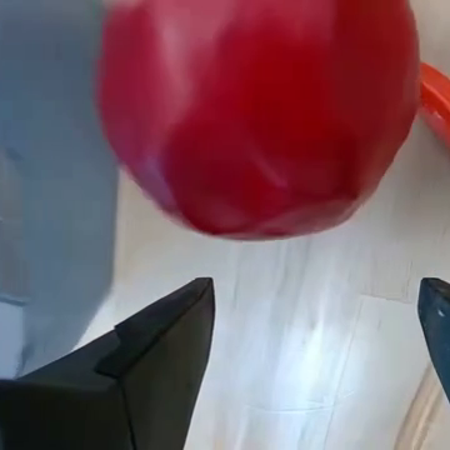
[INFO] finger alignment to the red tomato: Left: 1.4 centimeters, up: 5.0 centimeters.
